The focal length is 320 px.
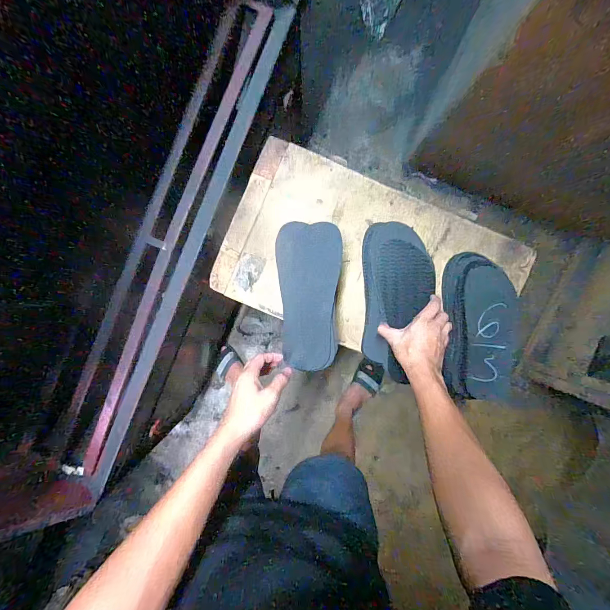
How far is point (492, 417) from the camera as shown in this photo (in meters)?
0.599

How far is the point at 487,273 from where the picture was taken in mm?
662

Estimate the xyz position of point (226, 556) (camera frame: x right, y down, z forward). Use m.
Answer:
(-0.092, 0.293, 0.371)

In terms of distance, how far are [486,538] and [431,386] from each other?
0.660 feet

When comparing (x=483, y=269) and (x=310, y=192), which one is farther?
(x=310, y=192)

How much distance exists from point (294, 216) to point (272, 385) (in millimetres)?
416

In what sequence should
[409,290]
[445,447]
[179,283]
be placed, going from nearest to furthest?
[445,447], [409,290], [179,283]

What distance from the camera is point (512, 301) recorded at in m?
0.648

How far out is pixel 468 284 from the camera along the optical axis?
26.14 inches

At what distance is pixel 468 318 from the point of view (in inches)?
25.83

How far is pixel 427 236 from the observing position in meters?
0.742

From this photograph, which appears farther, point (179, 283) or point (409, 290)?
point (179, 283)

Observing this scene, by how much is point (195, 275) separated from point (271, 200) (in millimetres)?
243

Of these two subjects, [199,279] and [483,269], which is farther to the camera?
[199,279]

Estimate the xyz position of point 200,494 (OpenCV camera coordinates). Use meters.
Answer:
(-0.125, 0.227, 0.381)

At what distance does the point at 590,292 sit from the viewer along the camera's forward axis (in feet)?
1.883

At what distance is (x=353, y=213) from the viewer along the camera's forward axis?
73.5 cm

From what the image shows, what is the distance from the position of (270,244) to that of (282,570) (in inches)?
23.02

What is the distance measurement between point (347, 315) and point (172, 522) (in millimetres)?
519

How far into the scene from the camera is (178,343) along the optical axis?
73.0 centimetres

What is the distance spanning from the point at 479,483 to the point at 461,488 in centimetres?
2.1

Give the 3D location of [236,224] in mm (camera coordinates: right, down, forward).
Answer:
(-159, -186, 738)

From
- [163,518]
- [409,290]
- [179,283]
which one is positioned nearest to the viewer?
[163,518]
